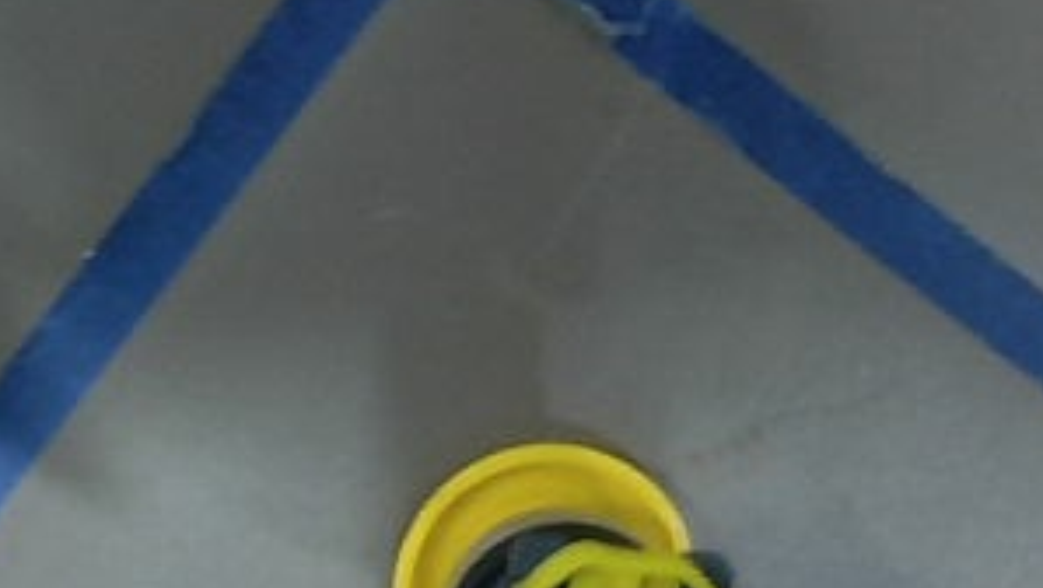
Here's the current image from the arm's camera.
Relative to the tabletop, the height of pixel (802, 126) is 0.0 cm.
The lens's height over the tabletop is 19.8 cm.
